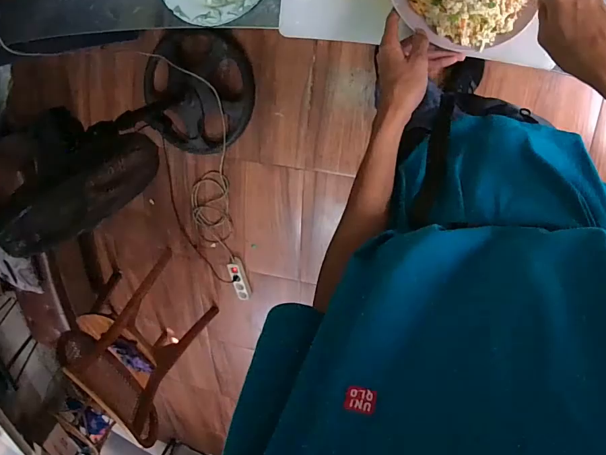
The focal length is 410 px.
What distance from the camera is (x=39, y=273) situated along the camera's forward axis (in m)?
1.703

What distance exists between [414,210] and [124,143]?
2.606 feet

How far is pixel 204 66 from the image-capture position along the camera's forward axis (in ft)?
4.567

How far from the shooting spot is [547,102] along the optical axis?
1132 millimetres

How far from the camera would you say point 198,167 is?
64.37 inches

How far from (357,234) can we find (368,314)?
5.05 inches

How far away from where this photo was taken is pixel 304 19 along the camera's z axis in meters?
0.522

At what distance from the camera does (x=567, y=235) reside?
308mm

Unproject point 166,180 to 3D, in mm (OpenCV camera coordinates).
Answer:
(-595, -182, 1709)

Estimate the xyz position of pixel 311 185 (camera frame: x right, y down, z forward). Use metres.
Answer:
(0.031, -0.155, 1.520)

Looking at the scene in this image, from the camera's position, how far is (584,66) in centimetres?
25.6

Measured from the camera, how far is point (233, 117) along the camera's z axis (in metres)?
1.454

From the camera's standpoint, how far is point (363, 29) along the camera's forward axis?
0.512 m

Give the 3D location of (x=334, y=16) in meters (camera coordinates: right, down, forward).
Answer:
(0.032, -0.287, 0.514)
